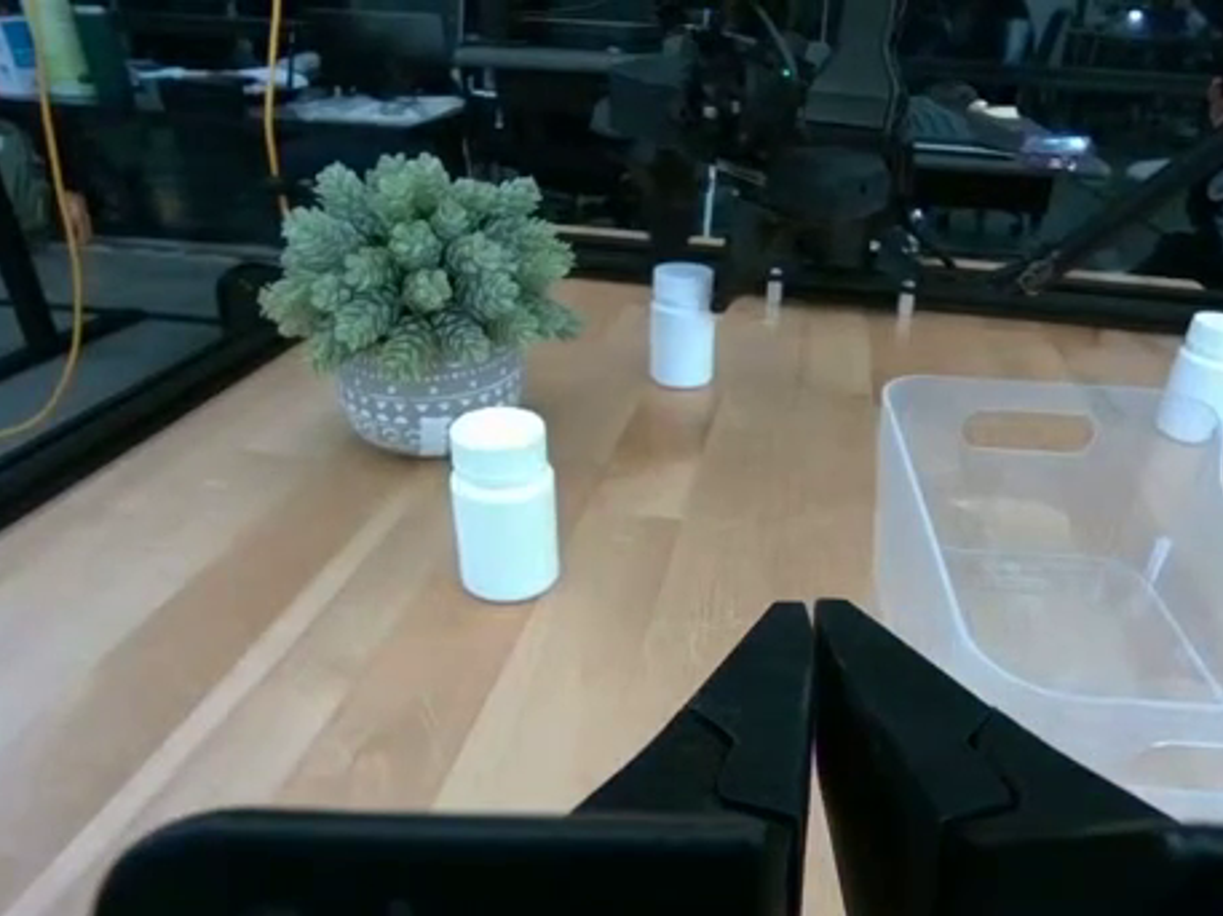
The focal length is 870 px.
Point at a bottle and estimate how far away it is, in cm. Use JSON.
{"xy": [499, 456], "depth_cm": 33.1}
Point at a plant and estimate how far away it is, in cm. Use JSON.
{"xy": [426, 263], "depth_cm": 39.9}
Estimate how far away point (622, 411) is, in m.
0.534
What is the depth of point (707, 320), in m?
0.558
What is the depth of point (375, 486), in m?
0.438
